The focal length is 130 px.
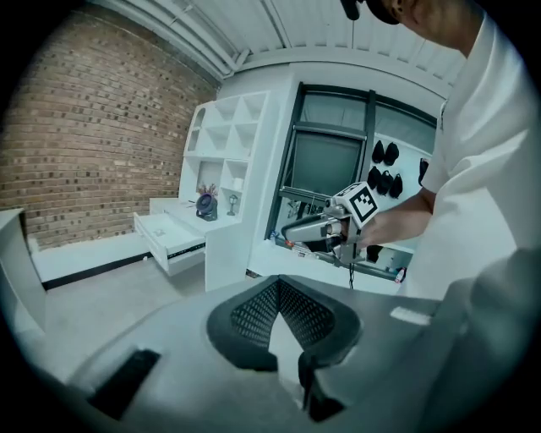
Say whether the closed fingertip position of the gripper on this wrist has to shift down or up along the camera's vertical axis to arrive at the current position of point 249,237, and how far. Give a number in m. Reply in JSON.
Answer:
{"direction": "down", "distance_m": 0.167}

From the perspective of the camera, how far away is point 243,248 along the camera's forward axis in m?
1.22

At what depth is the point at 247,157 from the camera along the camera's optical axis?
97.8cm

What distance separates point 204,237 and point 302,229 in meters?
0.72

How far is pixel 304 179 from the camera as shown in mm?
1475

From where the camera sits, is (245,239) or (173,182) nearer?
(245,239)

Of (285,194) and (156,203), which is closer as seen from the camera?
(156,203)

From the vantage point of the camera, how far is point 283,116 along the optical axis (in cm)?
115.2

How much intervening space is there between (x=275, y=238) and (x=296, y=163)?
977 millimetres

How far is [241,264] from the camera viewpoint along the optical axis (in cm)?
123.8

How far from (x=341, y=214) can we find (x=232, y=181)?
3.839ft

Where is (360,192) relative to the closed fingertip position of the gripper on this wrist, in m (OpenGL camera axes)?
(0.153, 0.096, -0.096)

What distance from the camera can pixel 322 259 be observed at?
1440 mm

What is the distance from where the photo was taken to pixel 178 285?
103.2 centimetres

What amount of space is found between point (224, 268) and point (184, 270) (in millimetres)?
703

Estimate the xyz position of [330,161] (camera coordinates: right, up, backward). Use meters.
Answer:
(0.673, 0.622, -1.343)

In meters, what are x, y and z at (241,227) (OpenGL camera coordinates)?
(-0.270, -0.100, -1.072)

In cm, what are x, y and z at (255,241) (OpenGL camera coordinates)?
(-19.2, -29.3, -140.9)

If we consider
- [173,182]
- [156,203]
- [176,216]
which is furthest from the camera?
[173,182]

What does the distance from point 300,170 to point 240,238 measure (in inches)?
41.11

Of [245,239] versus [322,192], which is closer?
[245,239]

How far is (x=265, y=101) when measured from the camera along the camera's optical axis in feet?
2.80

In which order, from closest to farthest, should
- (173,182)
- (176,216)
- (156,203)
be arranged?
(176,216) < (156,203) < (173,182)

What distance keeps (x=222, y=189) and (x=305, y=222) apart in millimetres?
1057

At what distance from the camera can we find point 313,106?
4.511ft

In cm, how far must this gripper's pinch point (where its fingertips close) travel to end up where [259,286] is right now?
3.0

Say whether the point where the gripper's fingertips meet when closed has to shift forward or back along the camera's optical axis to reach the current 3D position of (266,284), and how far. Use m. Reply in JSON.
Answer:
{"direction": "back", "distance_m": 0.021}
